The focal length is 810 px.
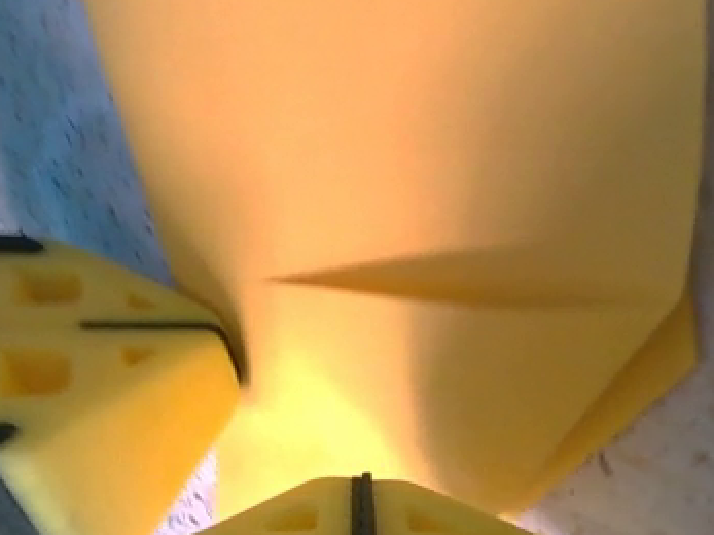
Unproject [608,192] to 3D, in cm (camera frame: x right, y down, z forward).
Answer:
(2.3, -0.7, 7.5)

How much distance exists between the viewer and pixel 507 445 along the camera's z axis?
0.310 feet

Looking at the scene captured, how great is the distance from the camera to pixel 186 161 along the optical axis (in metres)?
0.125

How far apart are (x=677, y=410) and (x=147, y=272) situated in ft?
0.333

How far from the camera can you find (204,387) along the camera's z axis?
125 millimetres

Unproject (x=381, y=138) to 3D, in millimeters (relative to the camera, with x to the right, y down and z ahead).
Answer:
(3, -15, 93)

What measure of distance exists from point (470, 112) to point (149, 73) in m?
0.063

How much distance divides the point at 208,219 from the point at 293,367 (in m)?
0.027

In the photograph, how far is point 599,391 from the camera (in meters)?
0.083

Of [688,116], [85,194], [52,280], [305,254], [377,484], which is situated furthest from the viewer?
[85,194]

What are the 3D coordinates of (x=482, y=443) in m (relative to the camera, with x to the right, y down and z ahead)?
(0.015, 0.021, 0.097)

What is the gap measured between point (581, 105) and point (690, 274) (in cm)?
1.8

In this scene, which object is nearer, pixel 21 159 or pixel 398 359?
pixel 398 359

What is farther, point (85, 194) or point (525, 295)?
point (85, 194)

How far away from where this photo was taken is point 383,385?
106 mm

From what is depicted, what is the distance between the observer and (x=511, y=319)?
3.43 inches

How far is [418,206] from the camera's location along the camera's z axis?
92mm

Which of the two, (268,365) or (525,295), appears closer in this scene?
(525,295)

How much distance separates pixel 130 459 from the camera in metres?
0.115

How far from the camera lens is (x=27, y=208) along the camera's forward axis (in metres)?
0.183

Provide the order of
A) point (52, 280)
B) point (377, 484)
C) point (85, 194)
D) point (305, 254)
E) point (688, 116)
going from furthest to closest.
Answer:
point (85, 194), point (52, 280), point (305, 254), point (377, 484), point (688, 116)

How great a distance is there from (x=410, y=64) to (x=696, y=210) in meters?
0.034
